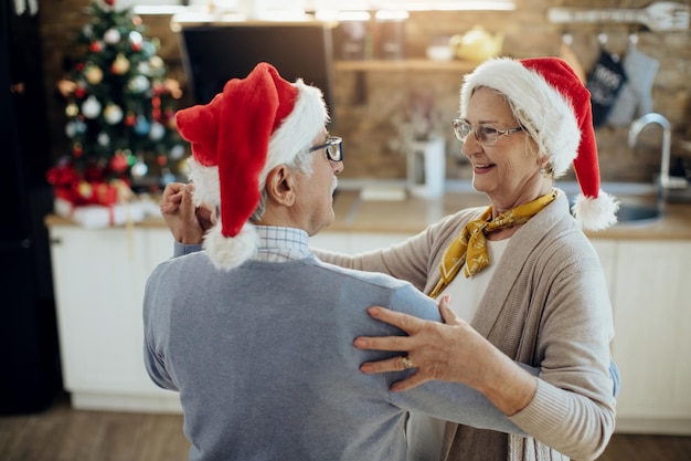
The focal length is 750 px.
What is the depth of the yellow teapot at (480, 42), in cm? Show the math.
Edge pixels: (449, 44), (502, 44)
Real size ≈ 24.4 cm
Size in the image = 502 - 449 = 53 px
Distance = focal length * real size / size in the image = 750 * 24.4 / 53 = 345.3 cm
